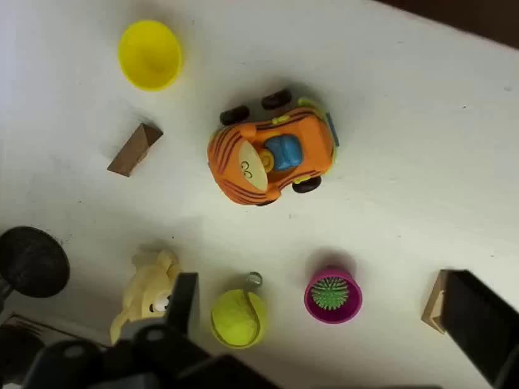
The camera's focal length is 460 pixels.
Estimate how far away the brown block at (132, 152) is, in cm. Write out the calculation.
Real size ≈ 6.5 cm
Endpoints: (116, 173), (154, 125)
Apparent size = √((154 - 116)² + (173 - 125)²) = 61 px
Depth = focal length · real size / apparent size = 460 · 6.5 / 61 = 49.0 cm
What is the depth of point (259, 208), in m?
0.484
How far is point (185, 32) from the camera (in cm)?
42.6
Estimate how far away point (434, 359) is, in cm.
52.3
